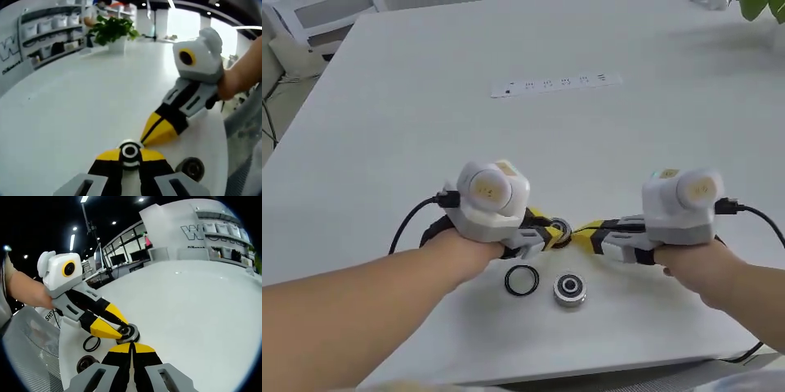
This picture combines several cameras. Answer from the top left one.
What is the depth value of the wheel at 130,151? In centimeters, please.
11.9 centimeters

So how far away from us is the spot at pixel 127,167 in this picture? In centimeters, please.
10.5 centimeters

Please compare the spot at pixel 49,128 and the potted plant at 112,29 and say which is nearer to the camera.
the spot at pixel 49,128

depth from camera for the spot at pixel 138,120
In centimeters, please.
18.9 centimeters

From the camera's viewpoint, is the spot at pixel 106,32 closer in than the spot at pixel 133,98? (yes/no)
no

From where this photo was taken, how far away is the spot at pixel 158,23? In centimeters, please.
384.0 centimeters

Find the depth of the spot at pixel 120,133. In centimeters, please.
16.5 centimeters

